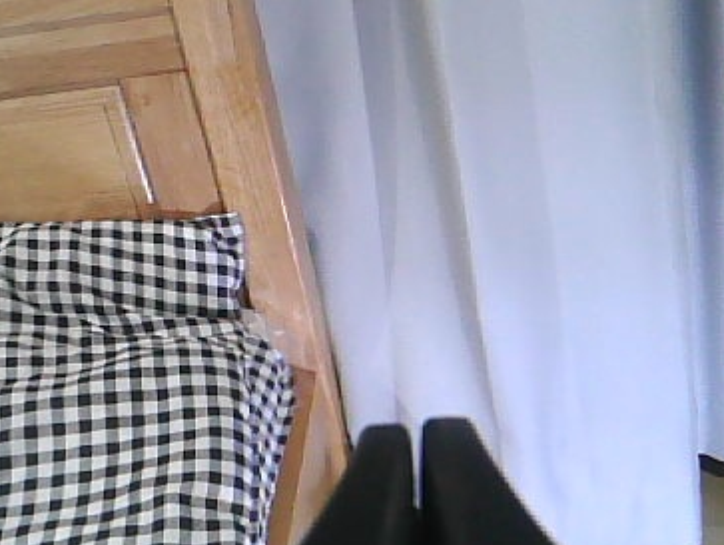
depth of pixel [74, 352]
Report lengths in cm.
Roughly 87.4 cm.
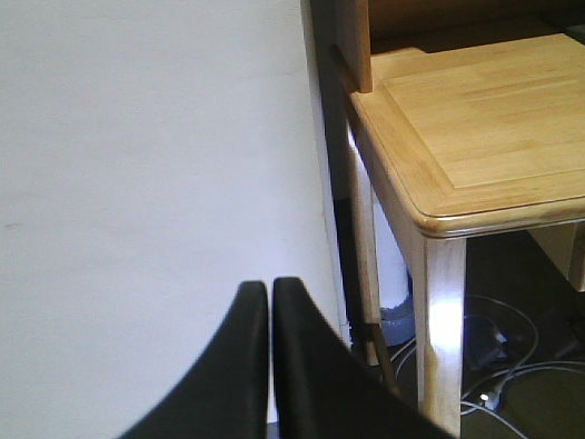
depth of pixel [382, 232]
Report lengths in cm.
Roughly 114.6 cm.
